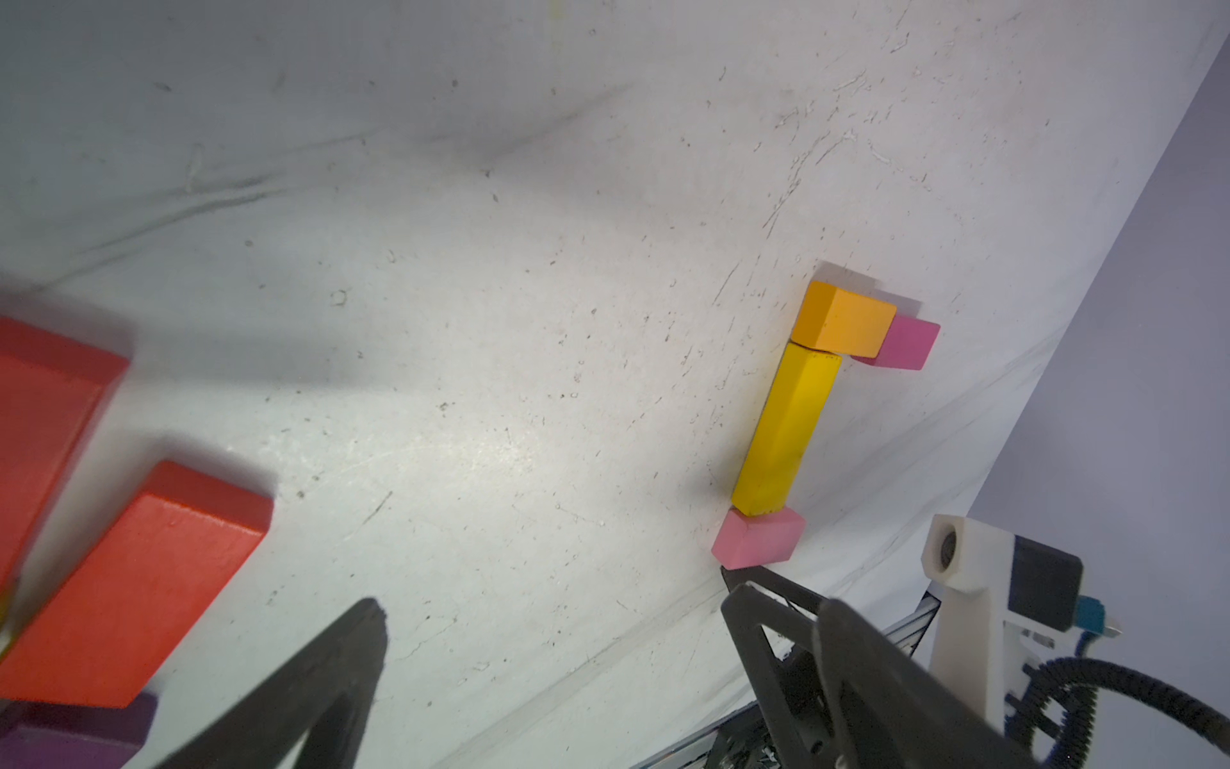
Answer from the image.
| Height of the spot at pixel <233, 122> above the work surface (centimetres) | 0.0 |
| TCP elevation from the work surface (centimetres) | 8.1 |
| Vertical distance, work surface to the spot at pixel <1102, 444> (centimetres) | 5.8 |
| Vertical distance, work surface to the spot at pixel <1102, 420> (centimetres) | 4.9 |
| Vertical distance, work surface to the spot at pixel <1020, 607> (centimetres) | 11.2 |
